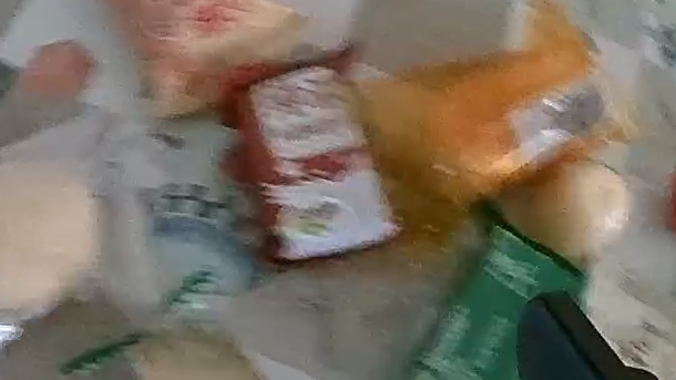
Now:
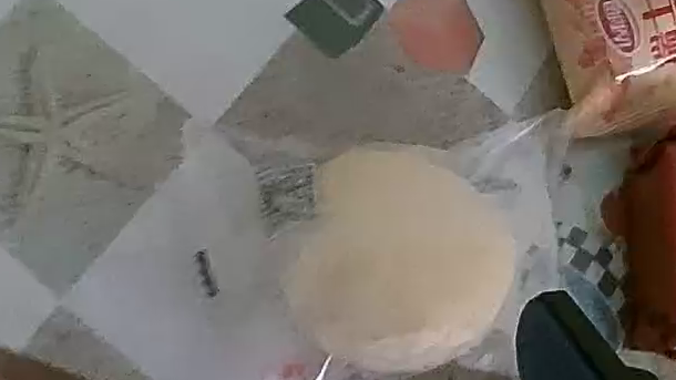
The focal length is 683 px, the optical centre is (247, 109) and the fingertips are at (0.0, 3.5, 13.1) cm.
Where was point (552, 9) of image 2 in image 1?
[130, 27]
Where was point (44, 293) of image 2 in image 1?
out of view
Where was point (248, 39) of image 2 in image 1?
out of view
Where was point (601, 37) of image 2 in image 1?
[149, 34]
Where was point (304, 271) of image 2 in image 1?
out of view
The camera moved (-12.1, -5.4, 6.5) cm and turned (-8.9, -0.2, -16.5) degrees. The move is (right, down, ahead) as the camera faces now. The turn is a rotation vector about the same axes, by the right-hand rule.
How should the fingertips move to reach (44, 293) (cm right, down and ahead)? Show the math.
Match in image 1: out of view, so can't triangulate
Estimated depth ≈ 16.9 cm
Right of the camera ≈ -5.3 cm
Down from the camera ≈ 4.8 cm
From the fingertips = (right, down, depth) − fingertips = (-5.3, 4.8, 16.9) − (0.0, 3.5, 13.1) = (-5.3, 1.3, 3.8) cm
Between the fingers? no
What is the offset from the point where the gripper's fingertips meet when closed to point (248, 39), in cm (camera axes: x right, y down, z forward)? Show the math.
Match in image 1: out of view, so can't triangulate
Estimated depth ≈ 19.3 cm
Right of the camera = (x − centre x) × depth / focal length = (248 − 247) × 19.3 / 683 = 0.0 cm
Down from the camera = (y − centre y) × depth / focal length = (39 − 109) × 19.3 / 683 = -2.0 cm
From the fingertips = (right, down, depth) − fingertips = (0.0, -2.0, 19.3) − (0.0, 3.5, 13.1) = (0.0, -5.5, 6.2) cm
Between the fingers? no
